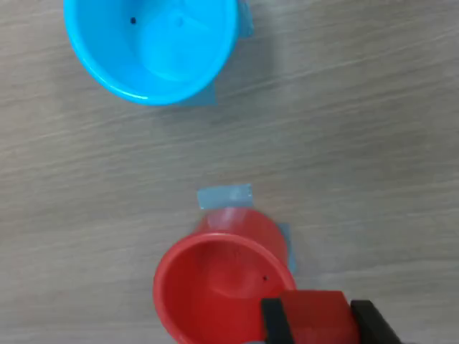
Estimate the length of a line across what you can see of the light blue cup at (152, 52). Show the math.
True span ≈ 9.2 cm
Opposite edges: (76, 52), (230, 52)
Apparent span = 230 - 76 = 154 px
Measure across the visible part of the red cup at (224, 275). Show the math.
True span ≈ 8.9 cm
Opposite edges: (155, 275), (291, 275)
Apparent span = 291 - 155 = 136 px
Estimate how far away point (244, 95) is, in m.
0.321
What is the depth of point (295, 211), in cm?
33.9
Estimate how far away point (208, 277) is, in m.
0.355
